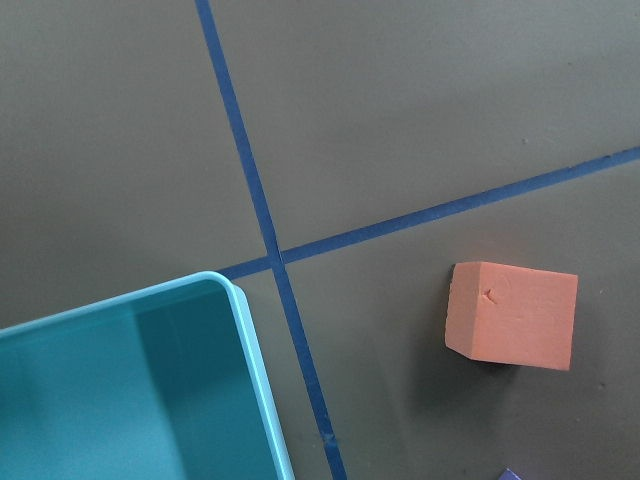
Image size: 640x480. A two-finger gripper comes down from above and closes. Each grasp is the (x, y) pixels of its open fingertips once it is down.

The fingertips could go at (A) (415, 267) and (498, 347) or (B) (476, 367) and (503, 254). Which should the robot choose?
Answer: B

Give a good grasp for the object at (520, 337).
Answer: [[494, 366], [498, 255]]

